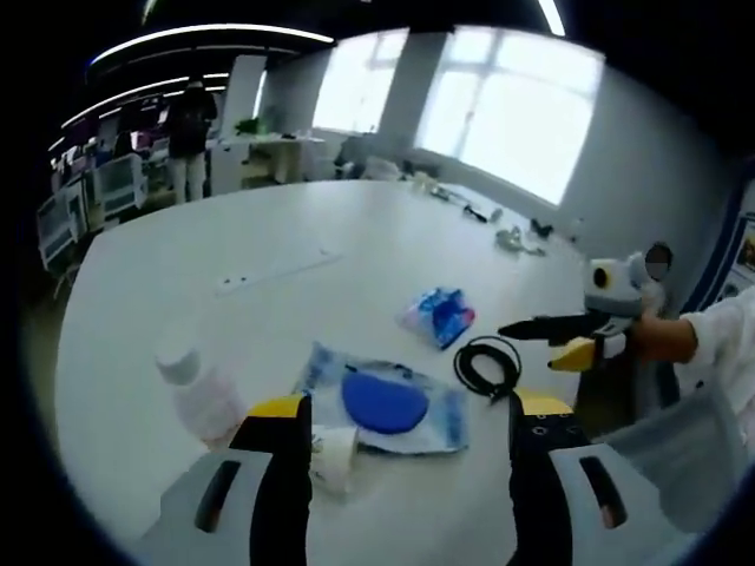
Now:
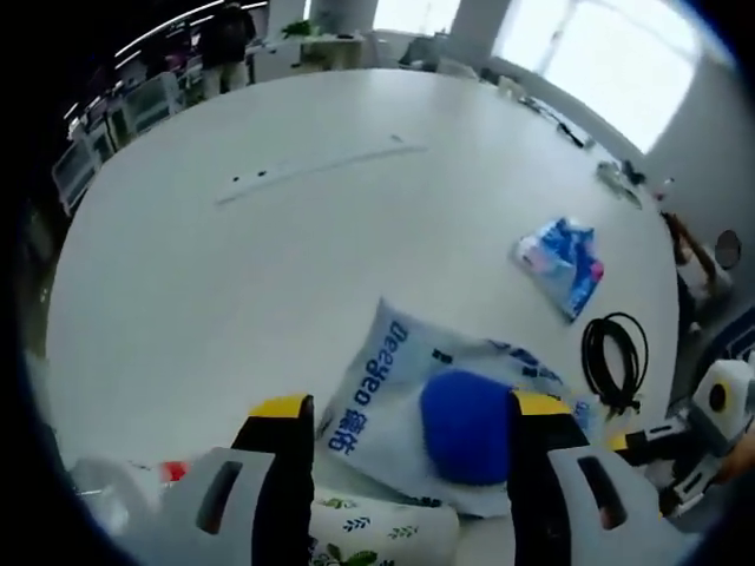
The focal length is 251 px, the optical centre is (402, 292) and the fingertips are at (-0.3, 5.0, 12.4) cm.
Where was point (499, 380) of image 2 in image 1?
[387, 379]
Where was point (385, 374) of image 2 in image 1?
[317, 379]
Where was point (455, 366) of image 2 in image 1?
[359, 373]
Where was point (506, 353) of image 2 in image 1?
[390, 366]
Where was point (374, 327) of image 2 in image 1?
[311, 358]
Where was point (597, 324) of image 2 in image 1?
[468, 348]
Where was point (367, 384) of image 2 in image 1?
[308, 386]
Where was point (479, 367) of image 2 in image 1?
[374, 373]
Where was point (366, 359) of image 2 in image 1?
[305, 375]
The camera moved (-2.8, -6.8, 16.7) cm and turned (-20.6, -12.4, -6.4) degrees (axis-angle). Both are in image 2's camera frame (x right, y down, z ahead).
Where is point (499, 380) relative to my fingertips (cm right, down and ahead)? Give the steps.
In image 1: (387, 379)
Lens distortion: small
Without the rotation = (387, 379) rotated by (20.6, 12.4, 6.4) degrees = (437, 287)
Parallax in y = 287 - 380 = -93 px
Pixels from centre = 287 - 292 = -5 px
Depth = (focal length * move down - pixels from centre * move ahead) / parallax = (251 * (-6.8) - (-5) * 16.7) / (-93) = (-1706.8 - (-83.5)) / (-93) = -1623.3 / (-93) = 17.5 cm
Right of the camera ≈ 7.5 cm
Down from the camera ≈ 6.8 cm
Offset = (right, down, depth) - fingertips = (7.5, 6.8, 17.5) - (-0.3, 5.0, 12.4) = (7.8, 1.8, 5.1) cm
Would the fingertips close on that exact spot? no
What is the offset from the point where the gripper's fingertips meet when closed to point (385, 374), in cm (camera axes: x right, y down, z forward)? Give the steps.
In image 1: (317, 379)
Lens distortion: small
Without the rotation = (317, 379) rotated by (20.6, 12.4, 6.4) degrees = (374, 278)
Parallax in y = 278 - 374 = -96 px
Pixels from centre = 278 - 292 = -14 px
Depth = (focal length * move down - pixels from centre * move ahead) / parallax = (251 * (-6.8) - (-14) * 16.7) / (-96) = (-1706.8 - (-233.8)) / (-96) = -1473 / (-96) = 15.3 cm
Right of the camera ≈ -1.1 cm
Down from the camera ≈ 5.3 cm
Offset = (right, down, depth) - fingertips = (-1.1, 5.3, 15.3) - (-0.3, 5.0, 12.4) = (-0.8, 0.3, 2.9) cm
Would the fingertips close on that exact spot? no
